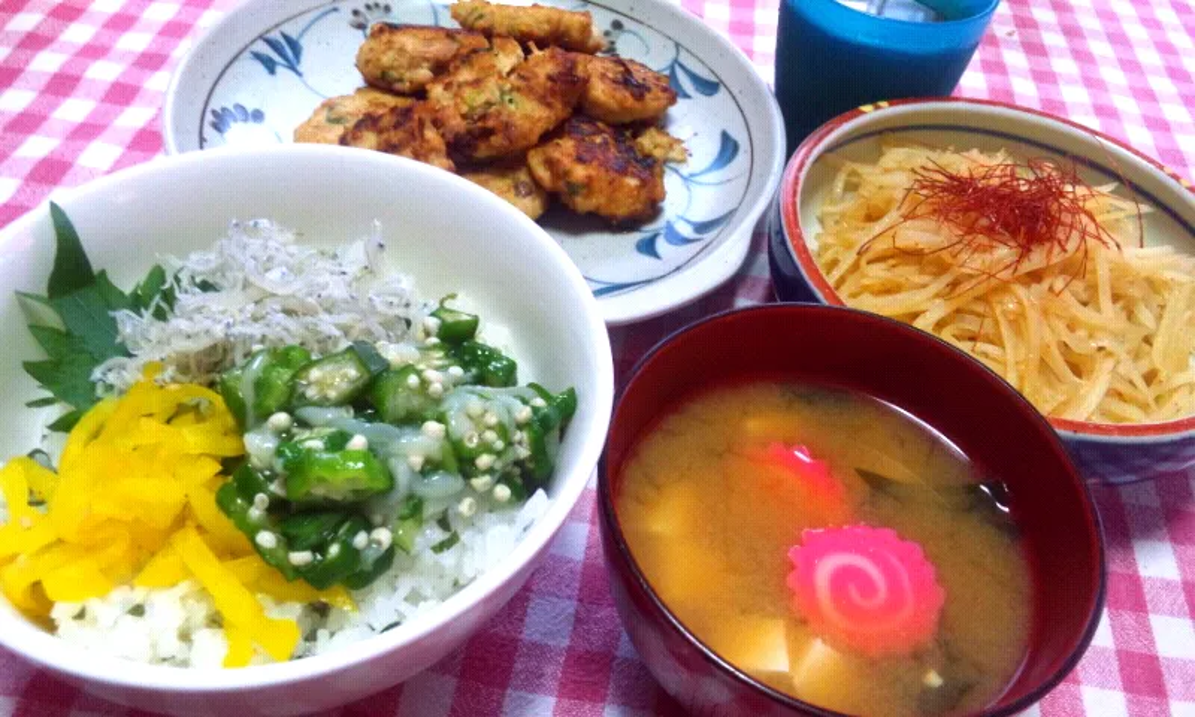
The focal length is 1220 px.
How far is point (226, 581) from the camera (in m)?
0.26
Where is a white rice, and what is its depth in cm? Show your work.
Pixel: (320, 629)
Endpoints: (64, 638), (544, 508)
Span in the image = √((544 - 64)² + (638 - 508)²) = 497 px
True span ≈ 10.7 cm
Depth = focal length × true span / span in the image = 1220 × 10.7 / 497 = 26.3 cm
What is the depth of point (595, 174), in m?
0.41
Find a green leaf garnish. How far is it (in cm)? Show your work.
Pixel: (76, 321)
Endpoints: (61, 429), (67, 217)
Span in the image = √((67 - 61)² + (429 - 217)²) = 212 px
True span ≈ 5.1 cm
Depth = focal length × true span / span in the image = 1220 × 5.1 / 212 = 29.3 cm
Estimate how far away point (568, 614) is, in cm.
31.8
